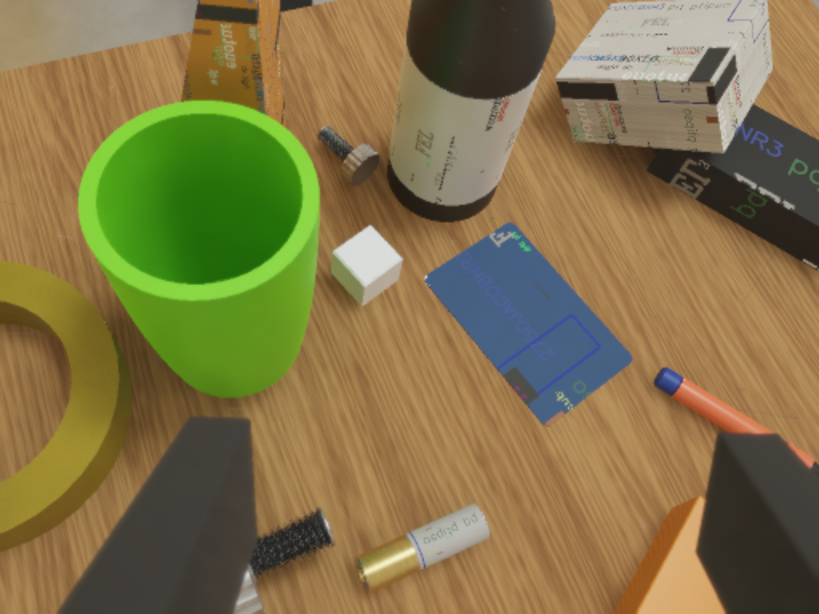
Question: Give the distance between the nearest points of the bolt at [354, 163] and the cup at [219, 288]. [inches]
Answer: 2

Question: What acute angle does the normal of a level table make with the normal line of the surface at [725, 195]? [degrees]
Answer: 90

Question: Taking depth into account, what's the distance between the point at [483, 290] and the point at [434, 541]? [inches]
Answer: 5

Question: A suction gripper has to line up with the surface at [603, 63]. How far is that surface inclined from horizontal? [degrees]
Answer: 34

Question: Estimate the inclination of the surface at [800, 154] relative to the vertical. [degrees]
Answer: 90

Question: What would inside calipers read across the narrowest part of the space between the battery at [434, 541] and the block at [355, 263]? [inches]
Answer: 4

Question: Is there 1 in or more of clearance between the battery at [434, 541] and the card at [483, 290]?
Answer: yes

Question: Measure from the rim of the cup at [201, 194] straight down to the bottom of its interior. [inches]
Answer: 4

